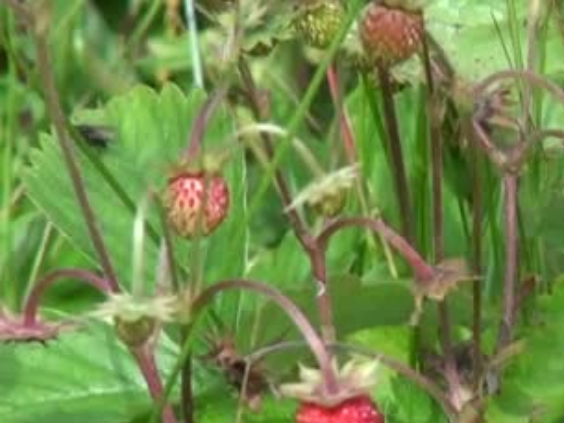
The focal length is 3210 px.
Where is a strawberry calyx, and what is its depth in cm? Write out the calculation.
Location: (335, 385)
Edges: (282, 392), (378, 375)
Size in pixels = √((378 − 282)² + (392 − 375)²) = 97 px
Real size ≈ 1.2 cm
Depth = focal length × real size / size in pixels = 3210 × 1.2 / 97 = 39.7 cm
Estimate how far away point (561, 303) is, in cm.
44.0
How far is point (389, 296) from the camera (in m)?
0.45
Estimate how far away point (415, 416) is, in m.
0.44
